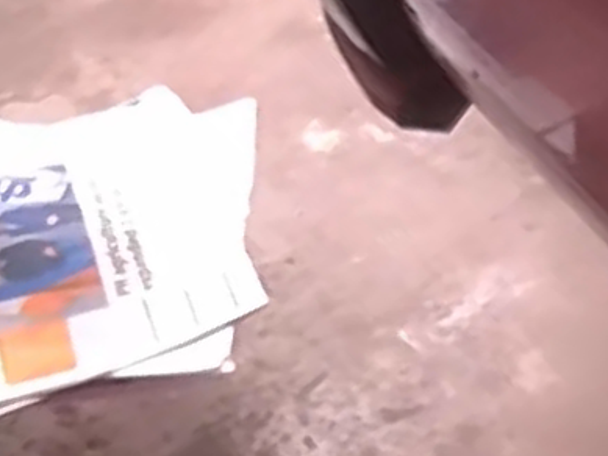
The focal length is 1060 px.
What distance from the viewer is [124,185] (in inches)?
39.18

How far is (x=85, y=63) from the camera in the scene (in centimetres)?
169.9

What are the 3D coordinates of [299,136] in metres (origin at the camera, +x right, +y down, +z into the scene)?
(-0.007, -0.130, 1.516)

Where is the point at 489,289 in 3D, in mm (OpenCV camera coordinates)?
(224, 75, 1282)

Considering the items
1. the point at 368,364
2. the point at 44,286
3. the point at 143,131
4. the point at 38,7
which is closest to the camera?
the point at 44,286

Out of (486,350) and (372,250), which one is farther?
(372,250)

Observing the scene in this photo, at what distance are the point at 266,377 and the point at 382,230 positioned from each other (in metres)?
0.278

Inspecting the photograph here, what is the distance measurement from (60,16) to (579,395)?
1.103 metres

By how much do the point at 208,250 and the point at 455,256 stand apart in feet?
1.580

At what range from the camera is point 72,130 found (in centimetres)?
107.3

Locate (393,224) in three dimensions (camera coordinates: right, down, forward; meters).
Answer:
(0.116, -0.005, 1.380)

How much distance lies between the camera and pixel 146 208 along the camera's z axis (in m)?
0.976

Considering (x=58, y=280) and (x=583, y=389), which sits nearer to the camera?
(x=58, y=280)

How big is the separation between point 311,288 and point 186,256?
394 millimetres

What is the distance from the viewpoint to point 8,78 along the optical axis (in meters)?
1.682

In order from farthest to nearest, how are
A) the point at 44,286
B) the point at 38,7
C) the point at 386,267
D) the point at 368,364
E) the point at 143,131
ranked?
1. the point at 38,7
2. the point at 386,267
3. the point at 368,364
4. the point at 143,131
5. the point at 44,286

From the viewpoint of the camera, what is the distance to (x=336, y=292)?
1301 millimetres

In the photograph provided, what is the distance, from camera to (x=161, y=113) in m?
1.079

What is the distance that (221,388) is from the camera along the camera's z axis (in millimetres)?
1210

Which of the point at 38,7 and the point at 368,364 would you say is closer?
the point at 368,364

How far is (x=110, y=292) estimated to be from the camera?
3.011ft

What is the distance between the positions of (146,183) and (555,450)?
1.659ft

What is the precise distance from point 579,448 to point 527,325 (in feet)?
0.588
